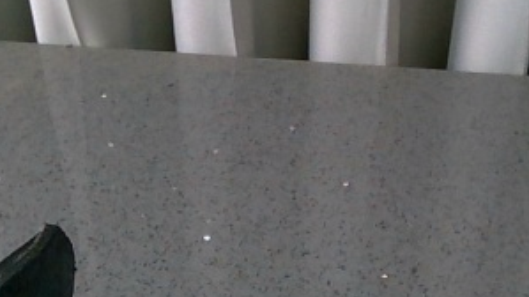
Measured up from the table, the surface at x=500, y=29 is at 4.6 centimetres.
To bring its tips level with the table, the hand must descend 24.5 centimetres.
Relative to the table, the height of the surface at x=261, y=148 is 0.0 centimetres.
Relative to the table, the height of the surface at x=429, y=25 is 3.2 centimetres.
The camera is 31.6 centimetres above the table.
